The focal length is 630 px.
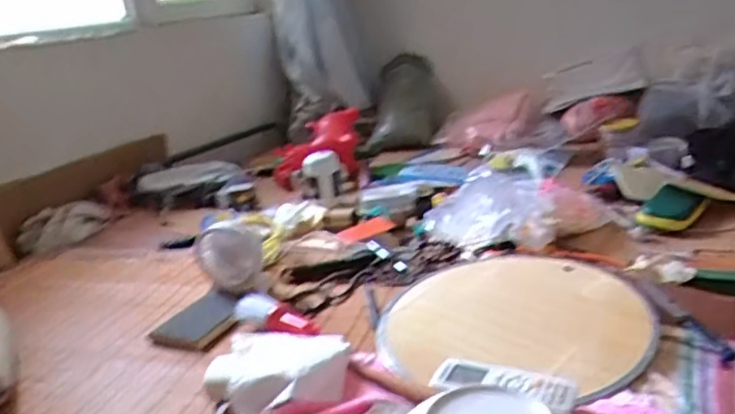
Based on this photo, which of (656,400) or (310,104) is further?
(310,104)

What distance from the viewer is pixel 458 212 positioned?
114.8cm

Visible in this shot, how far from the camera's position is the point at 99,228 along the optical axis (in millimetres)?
1512

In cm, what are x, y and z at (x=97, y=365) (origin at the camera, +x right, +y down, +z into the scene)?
(-37.4, 22.0, 88.2)

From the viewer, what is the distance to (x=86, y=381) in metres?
0.849

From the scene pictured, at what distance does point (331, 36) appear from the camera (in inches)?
73.25

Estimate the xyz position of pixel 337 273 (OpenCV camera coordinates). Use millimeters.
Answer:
(-48, 107, 1013)

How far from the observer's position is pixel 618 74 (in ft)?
5.949

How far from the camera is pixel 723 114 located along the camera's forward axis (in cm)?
164.0

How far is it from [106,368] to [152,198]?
2.568 feet

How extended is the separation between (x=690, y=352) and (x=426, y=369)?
0.315 metres

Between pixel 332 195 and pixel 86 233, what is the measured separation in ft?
1.900

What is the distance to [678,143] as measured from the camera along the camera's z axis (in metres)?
1.503

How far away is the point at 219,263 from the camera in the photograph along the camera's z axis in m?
1.007

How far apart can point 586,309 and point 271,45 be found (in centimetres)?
147.9

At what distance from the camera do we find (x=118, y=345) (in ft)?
3.037

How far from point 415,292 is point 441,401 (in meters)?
0.340

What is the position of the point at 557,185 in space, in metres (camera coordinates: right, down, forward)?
(0.354, -0.041, 1.167)

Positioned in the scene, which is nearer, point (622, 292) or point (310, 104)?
point (622, 292)

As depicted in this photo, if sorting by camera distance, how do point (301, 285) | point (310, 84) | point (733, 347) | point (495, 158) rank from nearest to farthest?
point (733, 347)
point (301, 285)
point (495, 158)
point (310, 84)

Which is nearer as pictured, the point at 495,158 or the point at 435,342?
the point at 435,342

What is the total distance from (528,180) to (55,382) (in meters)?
0.976

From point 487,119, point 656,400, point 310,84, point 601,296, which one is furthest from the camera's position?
point 310,84
